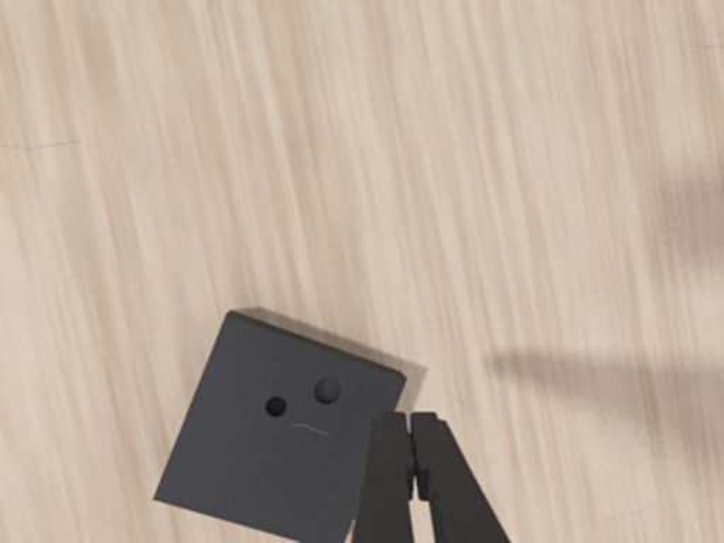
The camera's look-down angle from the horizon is 81 degrees.
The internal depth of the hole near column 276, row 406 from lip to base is 0.8 cm.
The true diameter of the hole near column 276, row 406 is 0.7 cm.
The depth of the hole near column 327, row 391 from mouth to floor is 0.3 cm.
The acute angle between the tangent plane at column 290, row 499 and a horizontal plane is 0 degrees.
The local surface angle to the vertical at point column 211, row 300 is 90 degrees.
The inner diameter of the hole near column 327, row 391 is 0.8 cm.
